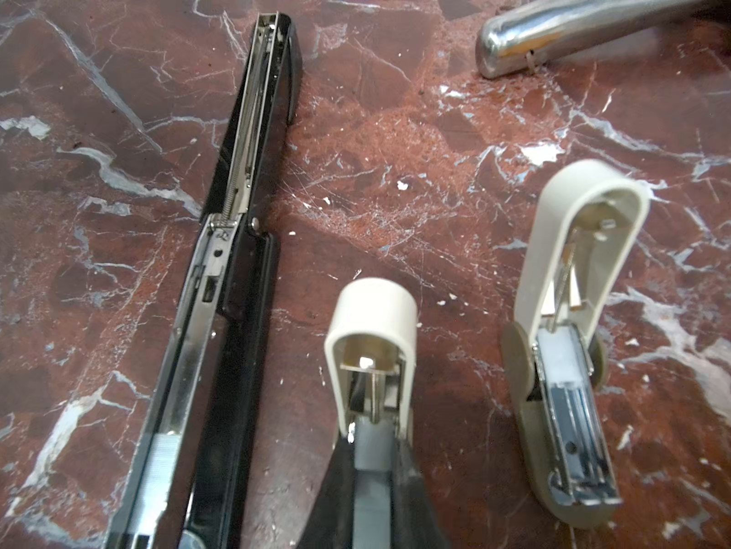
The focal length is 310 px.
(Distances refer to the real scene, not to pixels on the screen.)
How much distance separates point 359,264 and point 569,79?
16.7 centimetres

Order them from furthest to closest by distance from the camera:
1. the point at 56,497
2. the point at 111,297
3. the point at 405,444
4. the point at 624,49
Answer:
the point at 624,49 → the point at 111,297 → the point at 56,497 → the point at 405,444

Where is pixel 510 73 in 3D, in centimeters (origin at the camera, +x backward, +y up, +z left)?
(-19.3, 11.7, -9.1)

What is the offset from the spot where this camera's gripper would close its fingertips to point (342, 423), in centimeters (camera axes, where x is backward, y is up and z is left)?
(-0.5, 0.6, 0.7)

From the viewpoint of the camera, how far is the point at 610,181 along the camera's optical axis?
0.076m

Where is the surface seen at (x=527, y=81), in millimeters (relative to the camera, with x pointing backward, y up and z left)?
(-189, 111, -100)

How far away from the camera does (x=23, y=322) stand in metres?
0.164

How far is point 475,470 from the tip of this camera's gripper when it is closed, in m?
0.053

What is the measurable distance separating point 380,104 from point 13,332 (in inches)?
9.22

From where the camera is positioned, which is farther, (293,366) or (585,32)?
(585,32)

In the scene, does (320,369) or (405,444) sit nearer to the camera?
(405,444)

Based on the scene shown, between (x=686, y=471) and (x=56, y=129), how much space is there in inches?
15.15

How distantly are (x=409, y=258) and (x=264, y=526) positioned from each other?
4.77 inches

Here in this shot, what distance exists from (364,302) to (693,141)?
0.208 m

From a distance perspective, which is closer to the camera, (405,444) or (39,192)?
(405,444)

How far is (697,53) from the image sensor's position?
0.183 metres

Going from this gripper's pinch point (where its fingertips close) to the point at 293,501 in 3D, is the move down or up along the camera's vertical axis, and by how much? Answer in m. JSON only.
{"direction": "down", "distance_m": 0.033}

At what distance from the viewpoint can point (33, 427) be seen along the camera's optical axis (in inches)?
5.64

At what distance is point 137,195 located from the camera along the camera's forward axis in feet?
0.616

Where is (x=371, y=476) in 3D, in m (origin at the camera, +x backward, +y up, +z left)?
(-0.083, -0.051, -0.002)

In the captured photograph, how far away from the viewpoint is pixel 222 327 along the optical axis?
0.410ft

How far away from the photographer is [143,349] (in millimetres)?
152

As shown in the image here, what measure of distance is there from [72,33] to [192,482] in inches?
13.72

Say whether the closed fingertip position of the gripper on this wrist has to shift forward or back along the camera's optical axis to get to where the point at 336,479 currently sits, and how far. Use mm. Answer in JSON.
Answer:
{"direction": "back", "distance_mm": 19}

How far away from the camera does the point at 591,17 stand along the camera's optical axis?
0.548 ft

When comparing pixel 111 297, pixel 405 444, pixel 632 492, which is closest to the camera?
pixel 405 444

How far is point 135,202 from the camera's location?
0.610ft
